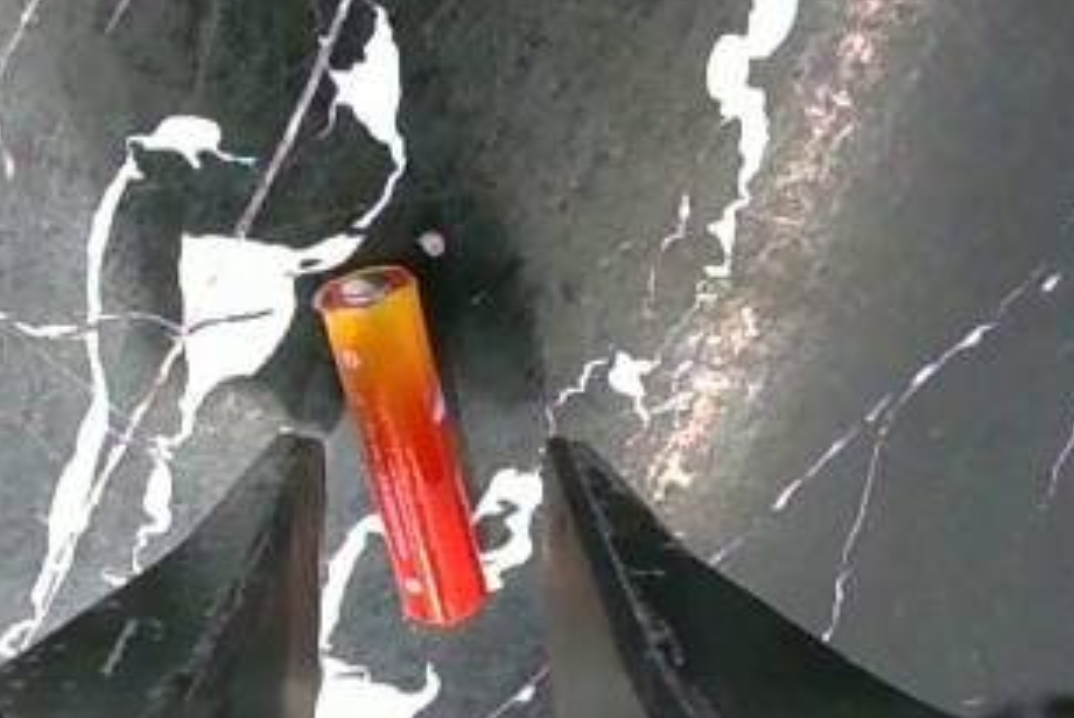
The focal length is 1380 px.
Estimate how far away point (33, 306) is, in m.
0.150
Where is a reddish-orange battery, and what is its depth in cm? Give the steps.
Position in the image: (376, 316)
Endpoints: (365, 457), (454, 435)
Span in pixels = √((454 − 365)² + (457 − 435)²) = 92 px
Actual span ≈ 1.0 cm
Depth = focal length × actual span / span in pixels = 1380 × 1.0 / 92 = 15.0 cm
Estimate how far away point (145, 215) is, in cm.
14.6
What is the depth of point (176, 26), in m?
0.137
